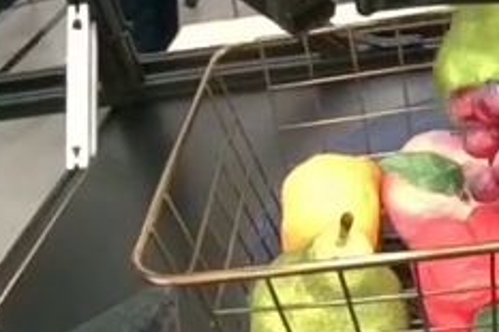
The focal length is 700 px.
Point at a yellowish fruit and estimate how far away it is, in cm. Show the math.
Location: (330, 204)
Edges: (281, 202), (380, 202)
Apparent span = 380 − 281 = 99 px
Actual span ≈ 5.2 cm
Distance = focal length × actual span ÷ apparent span = 700 × 5.2 ÷ 99 = 36.8 cm
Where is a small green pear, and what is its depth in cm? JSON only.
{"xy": [493, 33], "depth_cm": 32.6}
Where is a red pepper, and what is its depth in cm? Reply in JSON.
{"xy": [487, 315], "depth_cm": 31.5}
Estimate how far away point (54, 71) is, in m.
0.727
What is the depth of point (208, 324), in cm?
42.0
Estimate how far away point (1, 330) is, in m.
0.446
